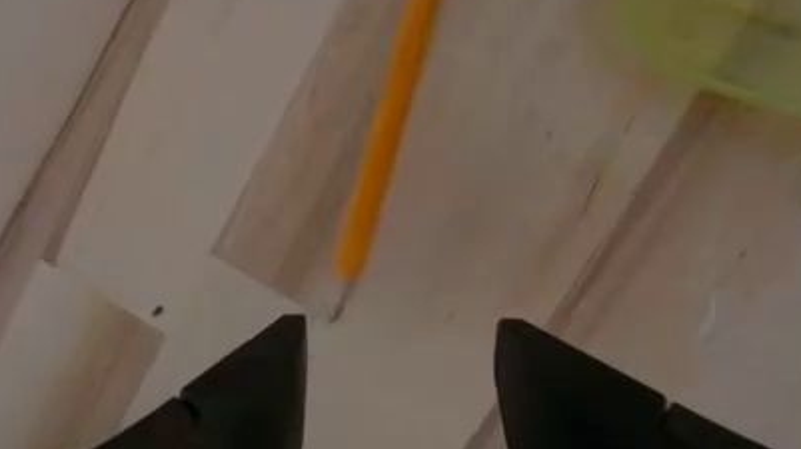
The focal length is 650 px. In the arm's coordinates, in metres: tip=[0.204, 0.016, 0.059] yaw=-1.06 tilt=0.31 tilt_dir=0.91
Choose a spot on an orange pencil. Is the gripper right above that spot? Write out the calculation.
Orange pencil: pixel (354, 256)
Spot straight below the gripper: (420, 293)
Offset right in the picture ≈ -0.018 m
Offset up in the picture ≈ 0.010 m
Picture right, in the arm's axes = (cos(yaw), sin(yaw)) = (cos(-1.06), sin(-1.06)) = (0.489, -0.872)
Picture up, in the arm's axes = (-sin(yaw), cos(yaw)) = (0.872, 0.489)
Move = offset right × picture right + offset up × picture up = -0.018 × (0.489, -0.872) + 0.010 × (0.872, 0.489) = (0.000, 0.021) m
Target = tip + move = (0.204, 0.016) + (0.000, 0.021) = (0.204, 0.037) m
Length of the move = √(0.000² + 0.021²) = 0.021 m
Lined up (within 0.02 m)? 0.021 ≥ 0.02, so no
